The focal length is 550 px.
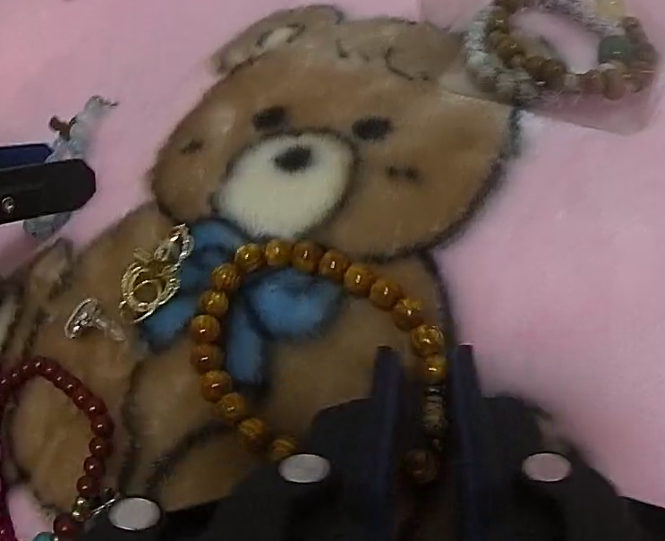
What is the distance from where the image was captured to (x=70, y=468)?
127 mm

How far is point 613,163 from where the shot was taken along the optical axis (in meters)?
0.135

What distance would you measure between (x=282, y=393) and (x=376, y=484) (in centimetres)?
4.9

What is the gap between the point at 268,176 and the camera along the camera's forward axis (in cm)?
16.6

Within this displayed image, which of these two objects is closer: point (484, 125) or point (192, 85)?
point (484, 125)

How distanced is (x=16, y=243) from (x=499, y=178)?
0.558 ft

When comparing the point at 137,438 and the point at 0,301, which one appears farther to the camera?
the point at 0,301

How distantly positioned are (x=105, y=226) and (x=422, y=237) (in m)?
0.105

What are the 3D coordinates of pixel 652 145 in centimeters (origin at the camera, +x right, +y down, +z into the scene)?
(9.0, -3.5, 13.5)

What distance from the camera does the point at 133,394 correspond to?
0.442 feet

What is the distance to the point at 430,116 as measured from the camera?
0.165m

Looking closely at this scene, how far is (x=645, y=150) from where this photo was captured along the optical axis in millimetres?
134

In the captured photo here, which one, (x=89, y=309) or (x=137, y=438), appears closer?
(x=137, y=438)

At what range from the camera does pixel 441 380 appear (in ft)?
0.382

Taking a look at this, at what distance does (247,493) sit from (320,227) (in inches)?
3.40

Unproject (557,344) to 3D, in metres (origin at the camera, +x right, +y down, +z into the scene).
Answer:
(0.049, 0.017, 0.113)

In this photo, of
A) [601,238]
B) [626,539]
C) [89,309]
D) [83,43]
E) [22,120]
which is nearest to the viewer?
[626,539]

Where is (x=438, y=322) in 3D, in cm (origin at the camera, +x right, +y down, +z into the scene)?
(2.4, 1.2, 12.5)

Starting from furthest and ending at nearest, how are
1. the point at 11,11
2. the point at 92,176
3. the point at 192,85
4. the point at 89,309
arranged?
the point at 11,11
the point at 192,85
the point at 92,176
the point at 89,309

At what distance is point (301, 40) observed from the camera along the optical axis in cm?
20.7

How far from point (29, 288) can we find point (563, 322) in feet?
0.532

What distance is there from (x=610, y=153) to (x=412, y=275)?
6.7 cm

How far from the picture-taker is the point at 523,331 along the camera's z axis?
0.385 feet
